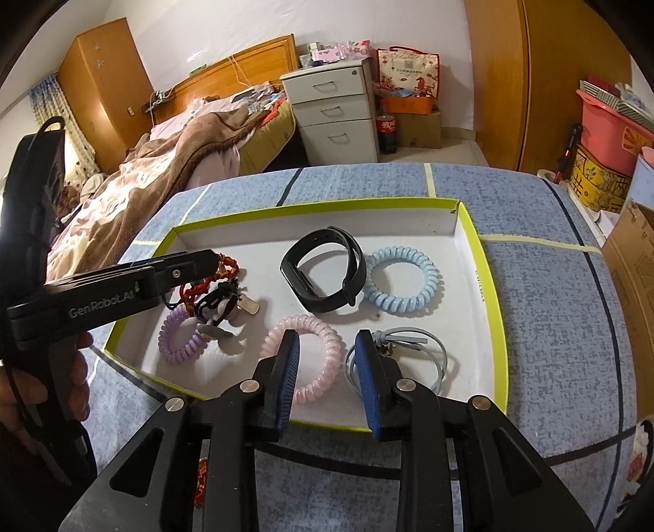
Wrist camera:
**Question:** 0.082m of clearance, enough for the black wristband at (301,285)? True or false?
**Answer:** true

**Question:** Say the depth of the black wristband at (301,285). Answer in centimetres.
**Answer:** 16.0cm

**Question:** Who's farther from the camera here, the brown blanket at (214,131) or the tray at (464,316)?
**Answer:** the brown blanket

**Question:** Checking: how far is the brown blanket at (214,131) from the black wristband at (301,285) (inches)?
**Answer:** 36.3in

